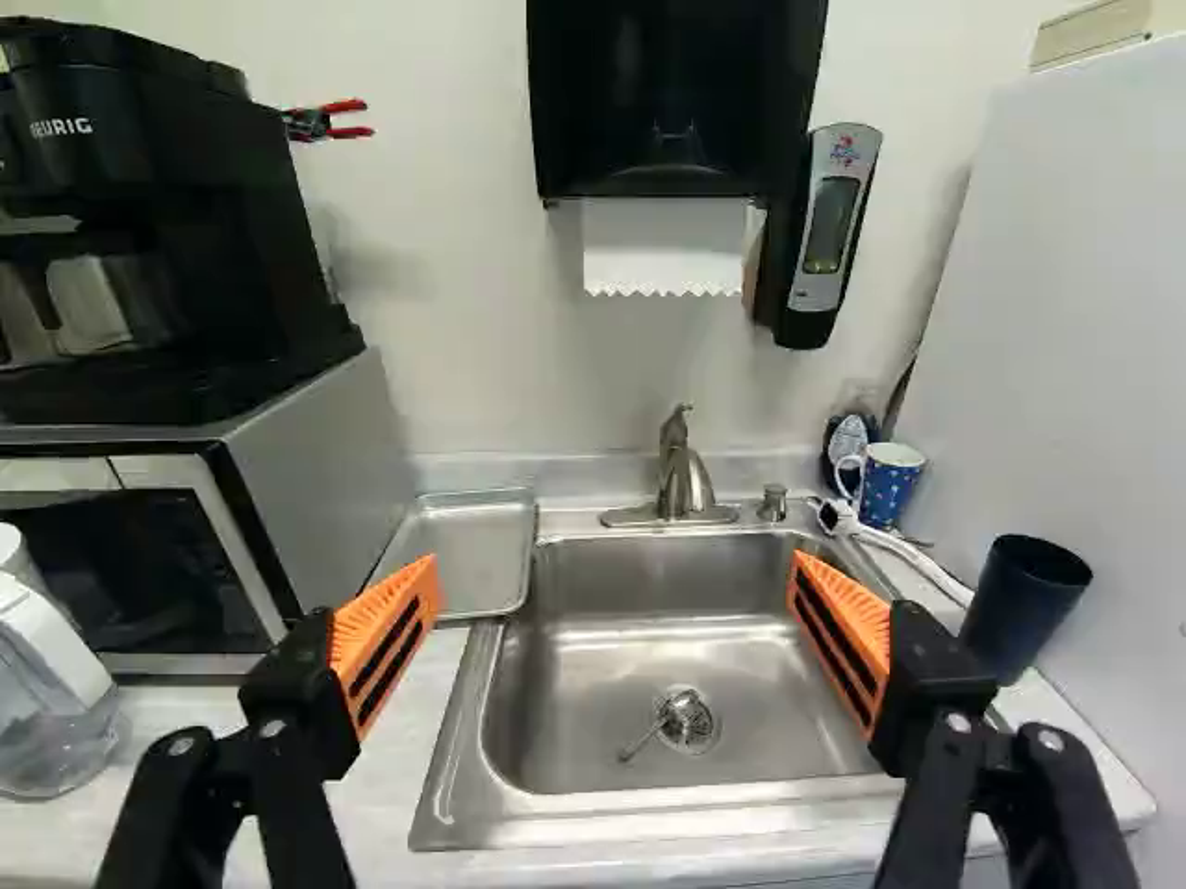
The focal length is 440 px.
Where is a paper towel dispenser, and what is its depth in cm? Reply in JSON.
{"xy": [660, 97], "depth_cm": 43.8}
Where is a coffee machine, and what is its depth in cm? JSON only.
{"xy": [167, 297], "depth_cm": 46.7}
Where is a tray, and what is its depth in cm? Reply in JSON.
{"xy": [479, 532], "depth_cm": 78.7}
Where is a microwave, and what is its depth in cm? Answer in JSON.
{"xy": [182, 541], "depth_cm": 41.8}
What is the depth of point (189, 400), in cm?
41.6
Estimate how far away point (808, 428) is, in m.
0.881
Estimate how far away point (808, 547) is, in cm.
78.7
